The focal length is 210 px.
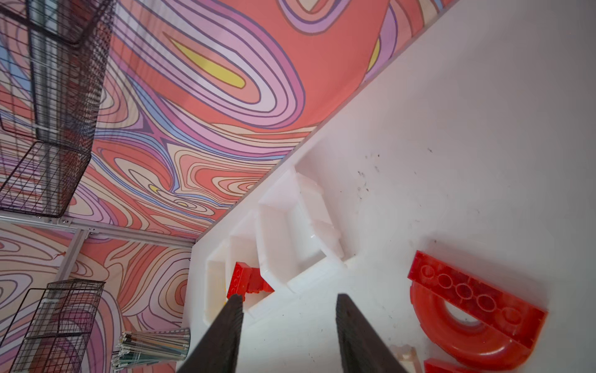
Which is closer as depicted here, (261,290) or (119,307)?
(261,290)

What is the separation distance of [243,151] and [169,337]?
586 millimetres

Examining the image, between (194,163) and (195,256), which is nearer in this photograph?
(194,163)

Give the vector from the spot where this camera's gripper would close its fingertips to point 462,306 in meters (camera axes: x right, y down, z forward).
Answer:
(0.169, 0.056, 0.103)

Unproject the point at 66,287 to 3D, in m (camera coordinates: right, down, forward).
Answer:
(-0.671, 0.292, 0.636)

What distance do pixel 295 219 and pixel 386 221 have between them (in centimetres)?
18.7

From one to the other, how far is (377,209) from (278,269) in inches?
7.30

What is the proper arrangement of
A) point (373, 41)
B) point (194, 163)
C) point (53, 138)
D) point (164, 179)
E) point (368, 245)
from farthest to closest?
point (164, 179)
point (194, 163)
point (53, 138)
point (373, 41)
point (368, 245)

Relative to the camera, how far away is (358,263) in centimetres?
31.0

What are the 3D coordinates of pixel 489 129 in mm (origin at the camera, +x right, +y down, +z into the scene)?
(232, -60, 237)

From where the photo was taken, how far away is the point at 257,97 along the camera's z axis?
44.7 cm

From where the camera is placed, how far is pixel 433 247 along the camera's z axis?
245mm

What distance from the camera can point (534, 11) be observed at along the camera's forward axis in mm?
237

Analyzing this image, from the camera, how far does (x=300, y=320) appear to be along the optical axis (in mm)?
359

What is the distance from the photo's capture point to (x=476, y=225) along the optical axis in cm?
22.2

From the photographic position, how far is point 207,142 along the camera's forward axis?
534 mm

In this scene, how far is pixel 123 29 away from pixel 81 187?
1.675 ft

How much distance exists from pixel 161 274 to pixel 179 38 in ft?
2.68

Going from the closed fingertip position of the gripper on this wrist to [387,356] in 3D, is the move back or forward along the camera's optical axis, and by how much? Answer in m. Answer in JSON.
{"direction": "back", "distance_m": 0.035}

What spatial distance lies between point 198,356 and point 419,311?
0.26 metres

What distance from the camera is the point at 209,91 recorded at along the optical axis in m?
0.43

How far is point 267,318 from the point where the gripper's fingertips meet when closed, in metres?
0.39

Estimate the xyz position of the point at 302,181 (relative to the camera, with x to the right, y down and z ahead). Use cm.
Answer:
(2.8, -0.7, 35.8)

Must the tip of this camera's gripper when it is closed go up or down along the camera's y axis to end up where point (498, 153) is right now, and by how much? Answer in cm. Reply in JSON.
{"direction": "up", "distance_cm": 8.3}

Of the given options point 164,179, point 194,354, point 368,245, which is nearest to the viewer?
point 194,354

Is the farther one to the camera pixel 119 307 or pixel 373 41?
pixel 119 307

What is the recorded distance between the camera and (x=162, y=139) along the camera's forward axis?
1.696 feet
